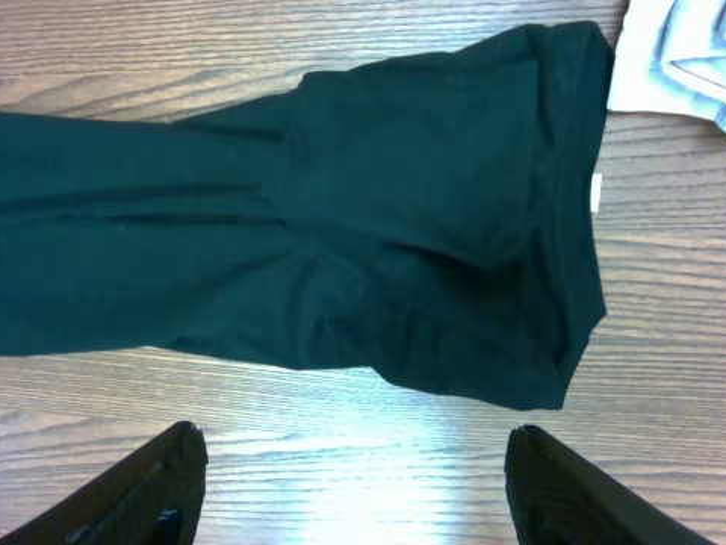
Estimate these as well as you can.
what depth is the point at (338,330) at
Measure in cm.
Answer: 37.0 centimetres
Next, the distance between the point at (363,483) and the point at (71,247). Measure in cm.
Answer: 30.1 centimetres
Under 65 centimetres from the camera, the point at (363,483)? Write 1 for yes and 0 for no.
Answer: 1
